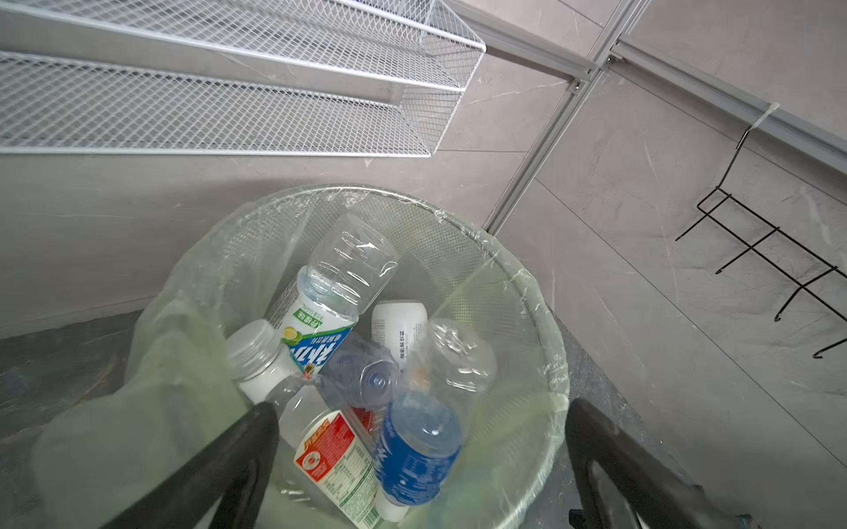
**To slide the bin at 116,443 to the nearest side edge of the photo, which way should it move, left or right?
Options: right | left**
left

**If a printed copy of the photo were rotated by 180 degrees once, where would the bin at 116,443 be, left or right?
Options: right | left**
right

